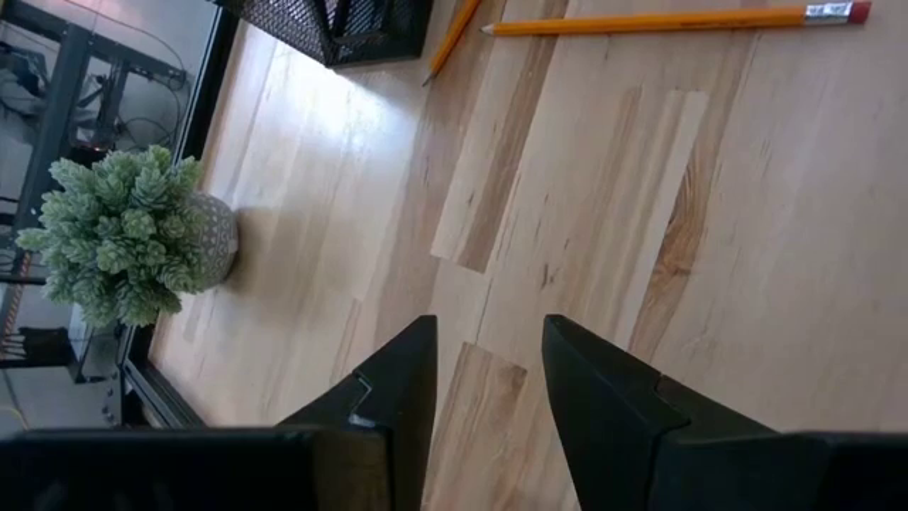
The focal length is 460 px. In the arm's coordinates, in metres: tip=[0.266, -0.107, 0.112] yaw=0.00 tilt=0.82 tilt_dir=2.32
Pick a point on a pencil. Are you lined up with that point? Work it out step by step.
Pencil: at (639, 23)
Spot straight below the gripper: (641, 349)
Error right in the image ≈ 0.015 m
Error up in the image ≈ 0.156 m
Image right, in the arm's axes = (cos(yaw), sin(yaw)) = (cos(0.00), sin(0.00)) = (1.000, 0.000)
Image up, in the arm's axes = (-sin(yaw), cos(yaw)) = (0.000, 1.000)
Move = error right × image right + error up × image up = 0.015 × (1.000, 0.000) + 0.156 × (0.000, 1.000) = (0.015, 0.156) m
New position = tip + move = (0.266, -0.107) + (0.015, 0.156) = (0.281, 0.049) m
Distance to move = √(0.015² + 0.156²) = 0.157 m
Lined up (within 0.02 m)? 0.157 ≥ 0.02, so no
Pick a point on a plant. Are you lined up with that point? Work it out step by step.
Plant: at (115, 242)
Spot straight below the gripper: (641, 349)
Error right in the image ≈ -0.336 m
Error up in the image ≈ 0.081 m
Image right, in the arm's axes = (cos(yaw), sin(yaw)) = (cos(0.00), sin(0.00)) = (1.000, 0.000)
Image up, in the arm's axes = (-sin(yaw), cos(yaw)) = (0.000, 1.000)
Move = error right × image right + error up × image up = -0.336 × (1.000, 0.000) + 0.081 × (0.000, 1.000) = (-0.336, 0.081) m
New position = tip + move = (0.266, -0.107) + (-0.336, 0.081) = (-0.070, -0.026) m
Distance to move = √((-0.336)² + 0.081²) = 0.346 m
Lined up (within 0.02 m)? 0.346 ≥ 0.02, so no
